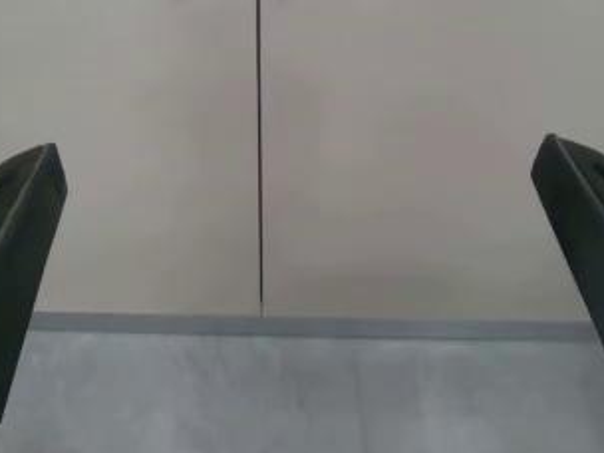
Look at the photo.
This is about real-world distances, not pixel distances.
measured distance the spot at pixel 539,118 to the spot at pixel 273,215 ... 26.1 cm.
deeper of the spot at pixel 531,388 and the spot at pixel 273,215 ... The spot at pixel 531,388.
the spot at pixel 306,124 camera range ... 56.6 cm.
